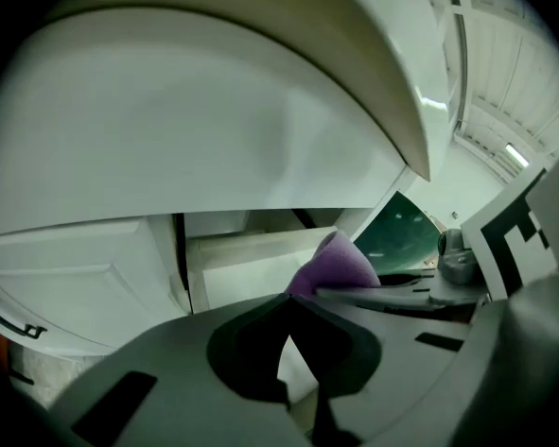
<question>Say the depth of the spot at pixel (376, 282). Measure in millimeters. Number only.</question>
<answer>104</answer>
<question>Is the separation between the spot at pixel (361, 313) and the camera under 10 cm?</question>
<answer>Yes</answer>
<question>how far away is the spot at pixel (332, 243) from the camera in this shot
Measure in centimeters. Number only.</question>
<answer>12.0</answer>
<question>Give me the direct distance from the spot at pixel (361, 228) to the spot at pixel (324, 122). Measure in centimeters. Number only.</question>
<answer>23.8</answer>
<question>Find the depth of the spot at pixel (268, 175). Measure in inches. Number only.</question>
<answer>3.2</answer>
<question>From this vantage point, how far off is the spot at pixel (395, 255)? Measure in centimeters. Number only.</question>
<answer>65.2</answer>
